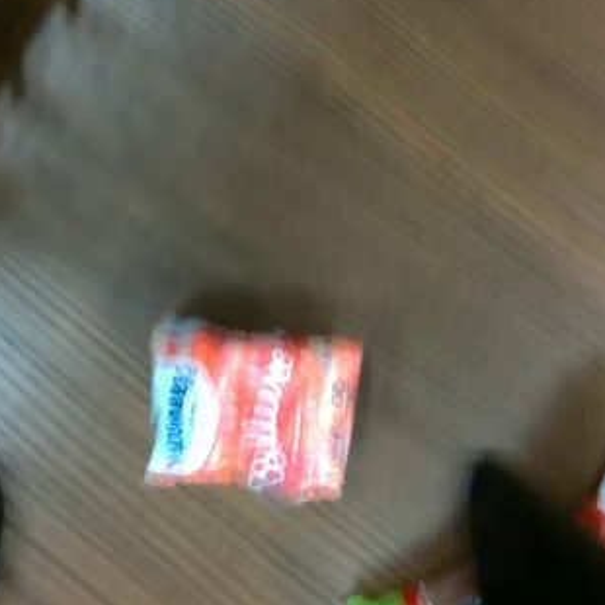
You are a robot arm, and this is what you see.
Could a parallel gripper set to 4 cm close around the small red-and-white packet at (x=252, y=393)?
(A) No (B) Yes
A
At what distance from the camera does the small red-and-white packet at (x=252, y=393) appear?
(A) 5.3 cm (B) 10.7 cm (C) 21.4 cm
C
